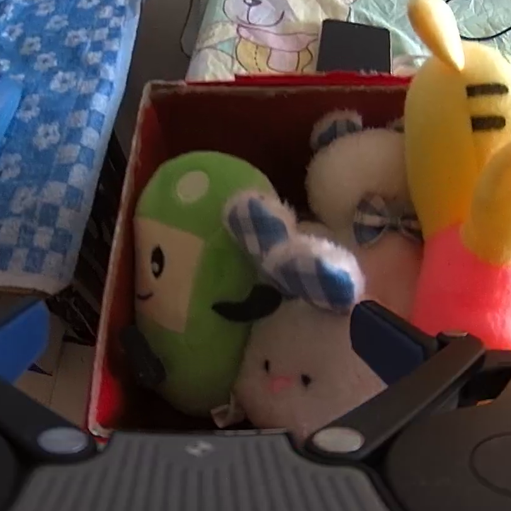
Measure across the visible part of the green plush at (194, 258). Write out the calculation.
Actual size ≈ 11.7 cm
Opposite edges: (171, 404), (211, 152)
Size in the image = √((211 - 171)² + (404 - 152)²) = 255 px
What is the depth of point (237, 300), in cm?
18.6
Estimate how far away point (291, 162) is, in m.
0.28
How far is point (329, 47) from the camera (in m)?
0.43
